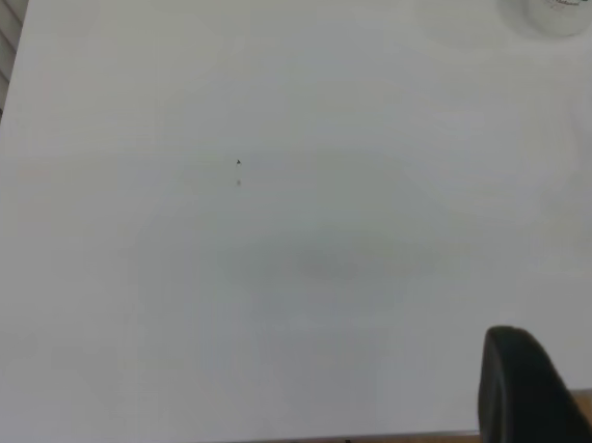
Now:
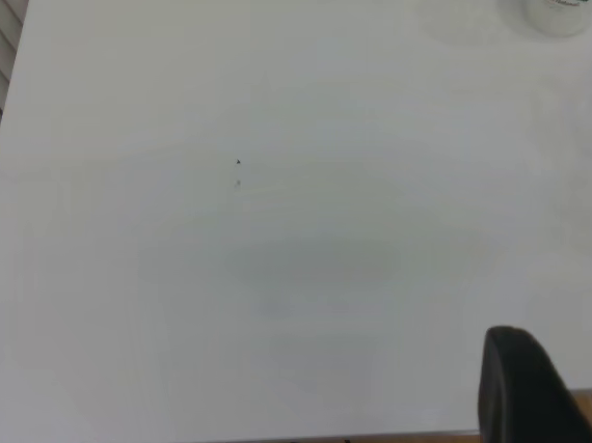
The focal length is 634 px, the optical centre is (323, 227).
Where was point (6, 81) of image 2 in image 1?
[6, 81]
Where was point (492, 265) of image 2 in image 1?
[493, 265]
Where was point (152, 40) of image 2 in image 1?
[152, 40]
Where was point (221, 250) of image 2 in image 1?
[221, 250]
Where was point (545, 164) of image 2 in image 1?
[546, 164]
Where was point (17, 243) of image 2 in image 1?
[16, 243]
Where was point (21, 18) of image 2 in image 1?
[21, 18]
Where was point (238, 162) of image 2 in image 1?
[238, 162]
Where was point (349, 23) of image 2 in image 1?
[349, 23]
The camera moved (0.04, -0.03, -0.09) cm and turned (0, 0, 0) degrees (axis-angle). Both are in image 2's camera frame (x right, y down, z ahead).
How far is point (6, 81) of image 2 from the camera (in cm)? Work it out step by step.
Same point in image 1: (6, 81)
Lens distortion: small
With the camera's turn undone = (6, 81) rotated by (0, 0, 0) degrees = (6, 81)
Disparity in x = 6 − 6 = 0 px, too small to triangulate
Estimated depth ≈ 62.4 cm
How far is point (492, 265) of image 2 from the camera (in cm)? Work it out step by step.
Same point in image 1: (493, 265)
Lens distortion: small
With the camera's turn undone = (493, 265) rotated by (0, 0, 0) degrees = (493, 265)
Disparity in x = 493 − 492 = 1 px, too small to triangulate
Estimated depth ≈ 51.4 cm
